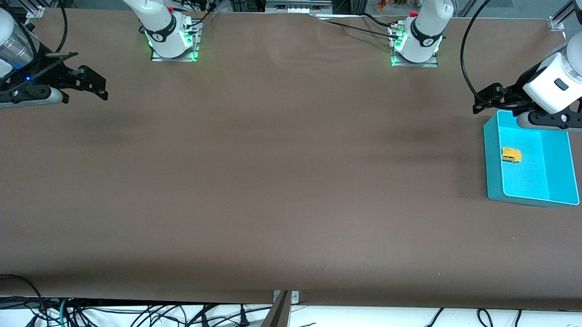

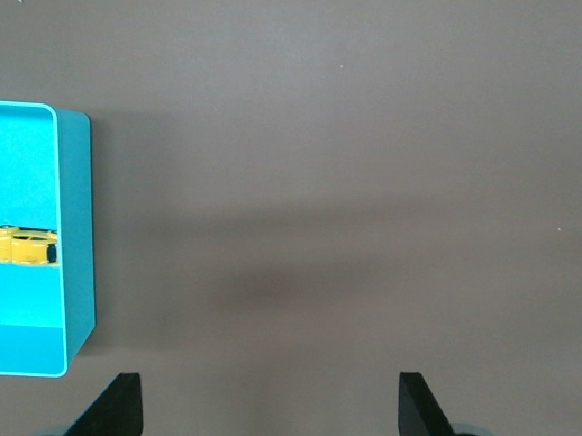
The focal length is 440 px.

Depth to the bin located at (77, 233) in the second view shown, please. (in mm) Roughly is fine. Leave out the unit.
527

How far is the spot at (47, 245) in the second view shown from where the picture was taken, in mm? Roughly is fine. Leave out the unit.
536

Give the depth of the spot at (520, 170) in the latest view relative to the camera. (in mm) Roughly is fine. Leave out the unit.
569

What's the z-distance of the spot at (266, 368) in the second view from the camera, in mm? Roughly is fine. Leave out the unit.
641

